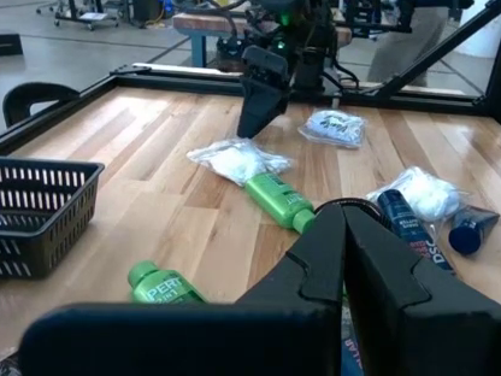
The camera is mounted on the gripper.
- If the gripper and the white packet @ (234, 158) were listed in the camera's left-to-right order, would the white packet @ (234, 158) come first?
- yes
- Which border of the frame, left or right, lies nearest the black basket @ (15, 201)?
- left
